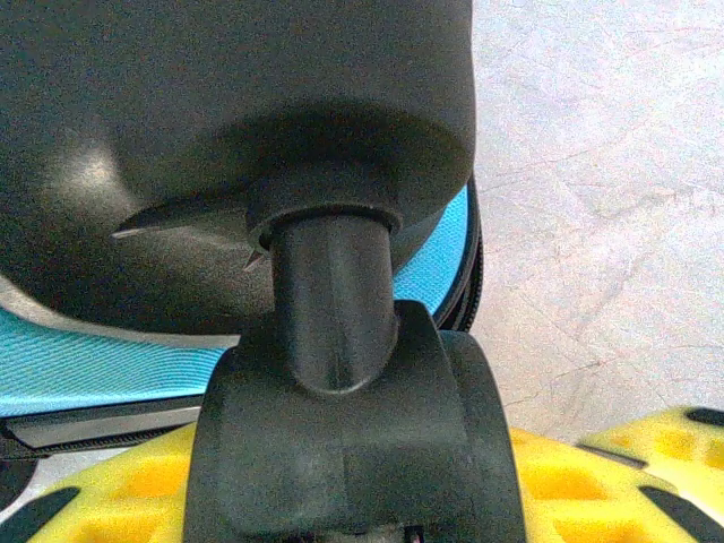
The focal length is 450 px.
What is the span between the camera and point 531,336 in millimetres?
243

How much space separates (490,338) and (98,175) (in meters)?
0.22

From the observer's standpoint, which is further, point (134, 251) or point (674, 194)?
point (674, 194)

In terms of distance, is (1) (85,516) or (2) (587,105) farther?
(2) (587,105)

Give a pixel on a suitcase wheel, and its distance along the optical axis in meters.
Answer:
(351, 453), 0.055 meters

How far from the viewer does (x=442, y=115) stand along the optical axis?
0.211ft

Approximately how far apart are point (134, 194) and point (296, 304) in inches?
1.25

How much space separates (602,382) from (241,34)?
9.72 inches

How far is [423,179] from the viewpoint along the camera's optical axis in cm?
7.4

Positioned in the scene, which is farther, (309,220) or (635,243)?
(635,243)

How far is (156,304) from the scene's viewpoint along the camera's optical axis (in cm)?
9.6

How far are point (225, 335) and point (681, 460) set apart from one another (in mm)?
140

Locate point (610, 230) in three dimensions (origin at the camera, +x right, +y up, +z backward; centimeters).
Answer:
(14.2, 2.4, -24.6)

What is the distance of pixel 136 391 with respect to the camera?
0.11 metres

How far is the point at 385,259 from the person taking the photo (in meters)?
0.07

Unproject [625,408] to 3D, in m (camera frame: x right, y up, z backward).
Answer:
(0.141, -0.071, -0.230)

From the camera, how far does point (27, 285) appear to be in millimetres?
81

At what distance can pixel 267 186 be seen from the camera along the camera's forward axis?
6.3 cm
